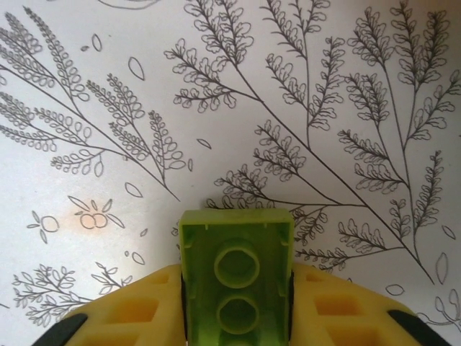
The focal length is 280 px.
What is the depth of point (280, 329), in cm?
8.7
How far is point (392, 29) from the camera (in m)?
0.08
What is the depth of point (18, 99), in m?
0.08
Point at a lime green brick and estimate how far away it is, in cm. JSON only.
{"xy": [235, 251], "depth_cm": 8.1}
